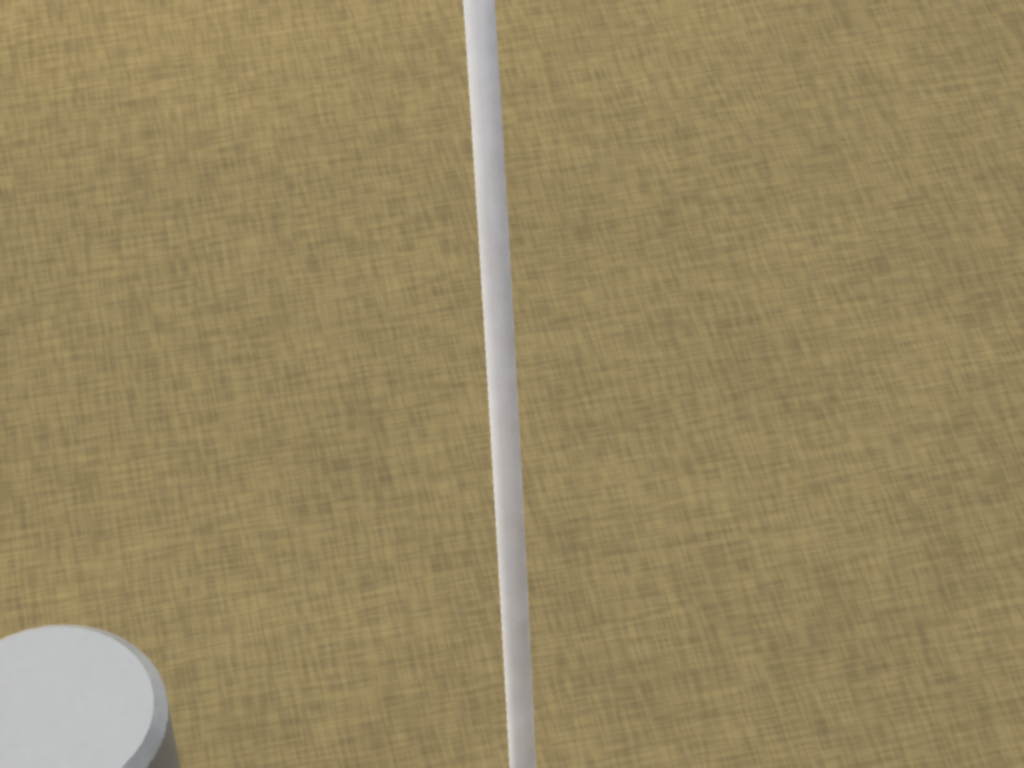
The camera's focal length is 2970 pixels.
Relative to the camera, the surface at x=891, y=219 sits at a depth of 122.1 centimeters.
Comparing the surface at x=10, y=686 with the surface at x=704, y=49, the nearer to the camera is the surface at x=10, y=686.
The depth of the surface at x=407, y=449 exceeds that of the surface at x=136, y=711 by 21.4 centimeters.
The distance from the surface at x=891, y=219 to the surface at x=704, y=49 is 12.8 centimeters.
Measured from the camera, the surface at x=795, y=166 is 124.4 centimeters away.
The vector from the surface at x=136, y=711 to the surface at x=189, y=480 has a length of 21.7 centimeters.
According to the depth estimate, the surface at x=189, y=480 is 113.9 centimeters from the camera.
